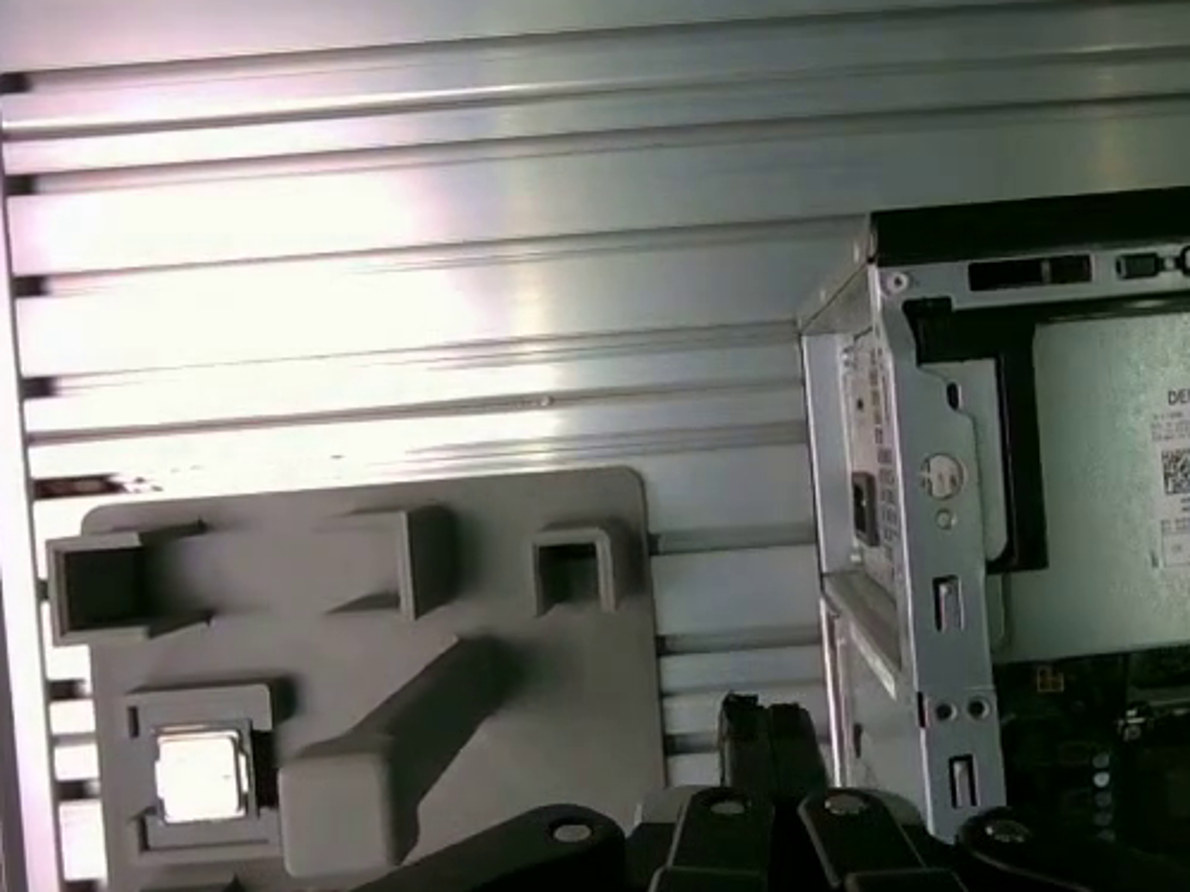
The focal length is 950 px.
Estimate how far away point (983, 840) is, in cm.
10.6
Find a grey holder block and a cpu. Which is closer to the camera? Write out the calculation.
Grey holder block: at (423, 676), depth ≈ 30.9 cm
Cpu: at (201, 771), depth ≈ 35.0 cm
Depths: 30.9 < 35.0
Answer: grey holder block
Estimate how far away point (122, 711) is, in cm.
35.2
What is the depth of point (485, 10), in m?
0.37
